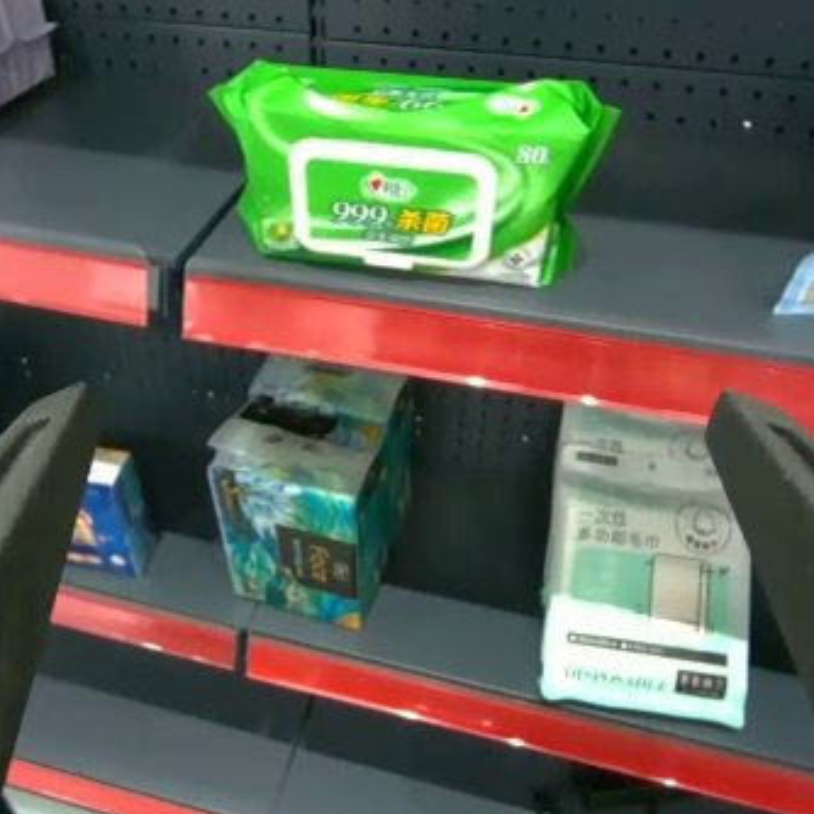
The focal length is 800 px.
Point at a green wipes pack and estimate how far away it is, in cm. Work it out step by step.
Position in the image: (415, 171)
Edge pixels: (247, 163), (580, 185)
Apparent span = sqrt((580 - 247)^2 + (185 - 163)^2) = 334 px
True span: about 18.4 cm
Distance = focal length * true span / apparent span = 800 * 18.4 / 334 = 44.1 cm
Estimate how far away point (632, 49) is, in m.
0.602
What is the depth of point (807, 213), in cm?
54.8
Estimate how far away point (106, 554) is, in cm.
75.7
